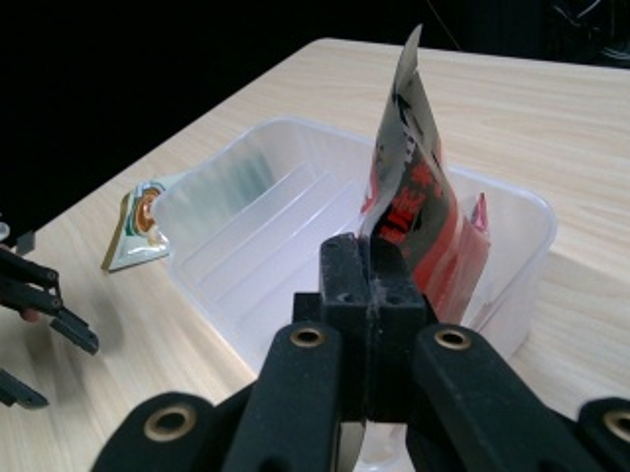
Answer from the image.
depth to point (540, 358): 238 mm
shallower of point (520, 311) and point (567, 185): point (520, 311)
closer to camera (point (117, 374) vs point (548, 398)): point (548, 398)
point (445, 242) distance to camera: 131 mm
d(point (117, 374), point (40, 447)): 68 mm
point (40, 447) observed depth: 303 mm
